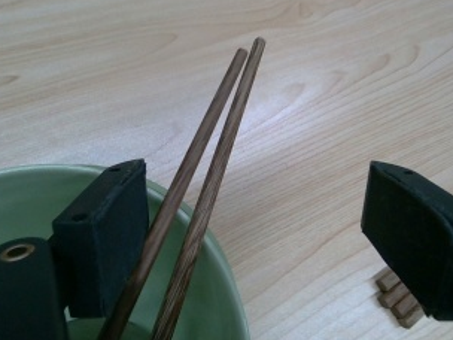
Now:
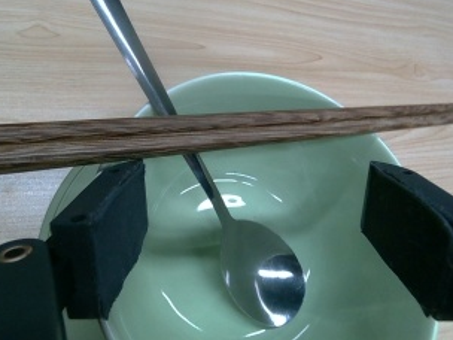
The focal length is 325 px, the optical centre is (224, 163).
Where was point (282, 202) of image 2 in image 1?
hidden
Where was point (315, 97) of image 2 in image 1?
[77, 175]
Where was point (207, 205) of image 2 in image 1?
hidden
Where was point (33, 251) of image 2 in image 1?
on the gripper
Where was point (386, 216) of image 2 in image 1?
on the gripper
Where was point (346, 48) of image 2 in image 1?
[209, 11]
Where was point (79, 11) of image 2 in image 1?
out of view
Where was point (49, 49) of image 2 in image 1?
out of view
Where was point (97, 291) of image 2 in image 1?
on the gripper
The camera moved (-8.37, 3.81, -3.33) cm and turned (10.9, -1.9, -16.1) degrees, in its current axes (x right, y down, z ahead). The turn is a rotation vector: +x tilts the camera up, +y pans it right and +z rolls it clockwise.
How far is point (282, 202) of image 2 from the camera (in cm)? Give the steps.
In image 1: hidden, so can't triangulate
Depth by eye ≈ 16.7 cm
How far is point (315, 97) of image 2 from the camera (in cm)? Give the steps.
In image 1: (77, 175)
Lens distortion: small
Corrected for the turn = (77, 175) rotated by (-10.9, 1.9, 16.1) degrees = (82, 196)
Shift in x = 82 - 315 = -233 px
Pixels from centre = 82 - 224 = -142 px
Depth = (focal length * move right - pixels from centre * move ahead) / shift = (325 * (-8.37) - (-142) * (-3.33)) / (-233) = (-2720.25 - 472.86) / (-233) = -3193.11 / (-233) = 13.7 cm
